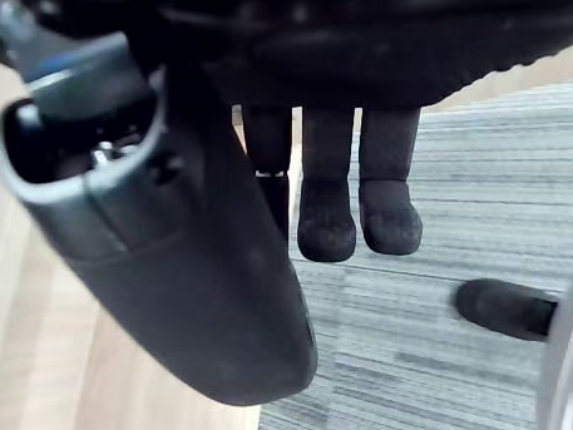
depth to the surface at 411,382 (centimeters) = 55.7
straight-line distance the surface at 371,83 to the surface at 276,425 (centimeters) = 67.7
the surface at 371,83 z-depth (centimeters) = 6.3
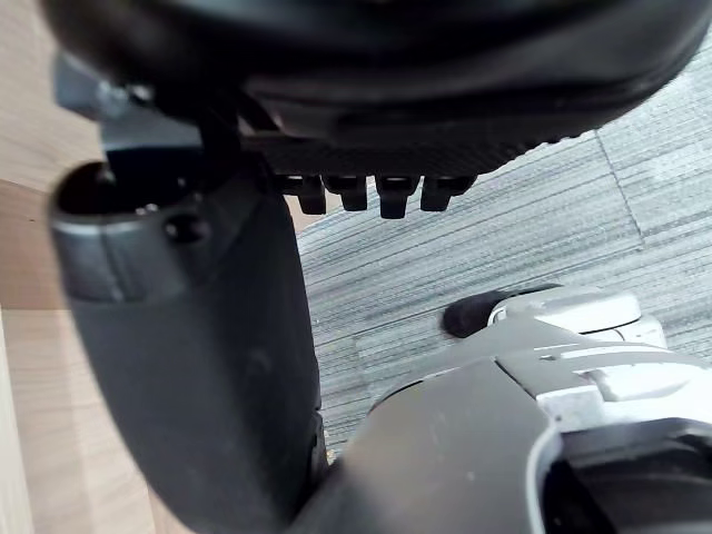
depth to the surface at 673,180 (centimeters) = 50.3
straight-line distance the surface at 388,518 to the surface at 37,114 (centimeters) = 32.9
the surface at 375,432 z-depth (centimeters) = 8.0
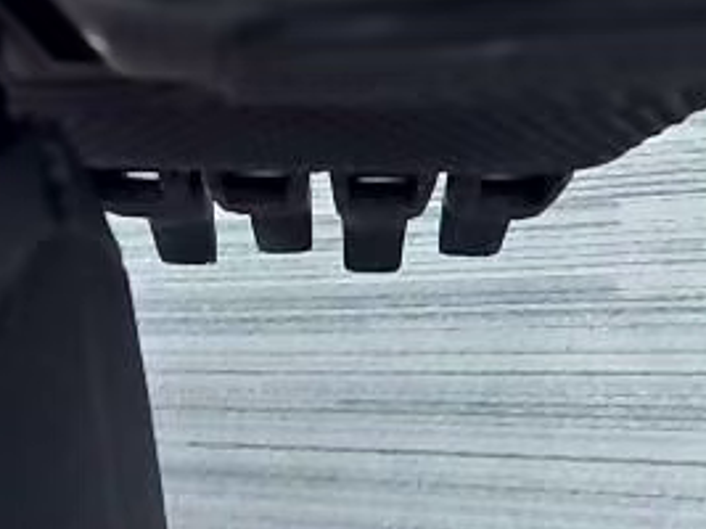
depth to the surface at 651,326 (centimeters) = 59.7
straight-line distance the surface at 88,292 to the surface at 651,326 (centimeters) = 58.9
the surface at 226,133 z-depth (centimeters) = 7.0
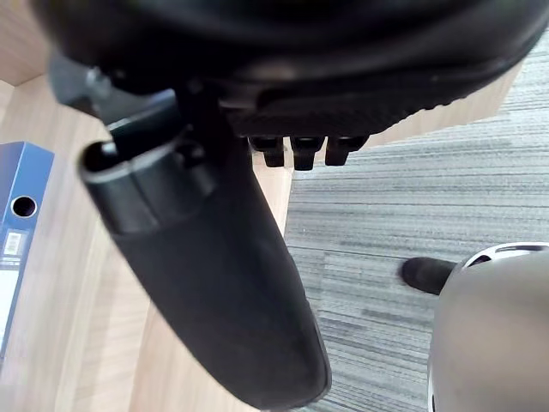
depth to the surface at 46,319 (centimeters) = 27.3
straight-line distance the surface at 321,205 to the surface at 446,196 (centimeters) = 26.9
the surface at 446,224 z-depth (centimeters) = 53.5
